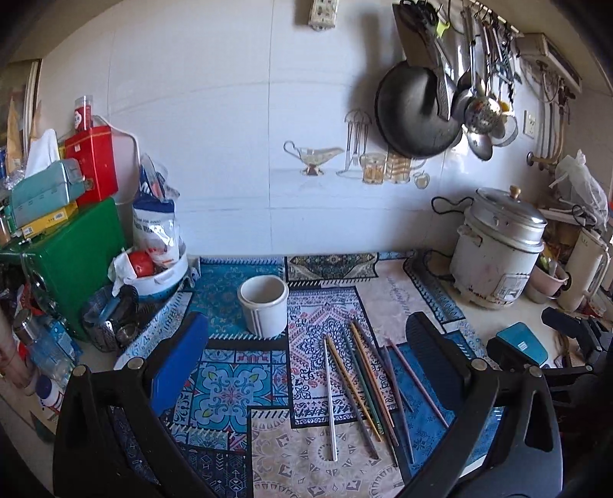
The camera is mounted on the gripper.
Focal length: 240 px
**Question:** What's the z-distance of the surface at [221, 375] from the camera? Report lengths in centimetres. Answer in JSON.
**Answer:** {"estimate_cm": 34.4}

**Question:** The surface at [474, 181] from the surface at [213, 423], distance? Report lengths in centimetres. Answer in JSON.
**Answer:** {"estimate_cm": 83.4}

**Question:** Estimate, in the real 3D scene, the distance from the surface at [461, 278] to the surface at [274, 281]. Report lengths in centimetres. Answer in JSON.
**Answer:** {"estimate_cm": 47.4}

**Question:** Is the surface at [173, 131] more distant from the camera than 60 cm? Answer in JSON.
**Answer:** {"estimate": false}

**Question:** Taking the surface at [274, 281] as the closer one, how much farther is the surface at [474, 181]? Report lengths in centimetres. Answer in JSON.
**Answer:** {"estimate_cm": 10.2}

**Question:** the surface at [127, 185] further from lens than the surface at [213, 423]
Answer in JSON.
**Answer:** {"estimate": true}

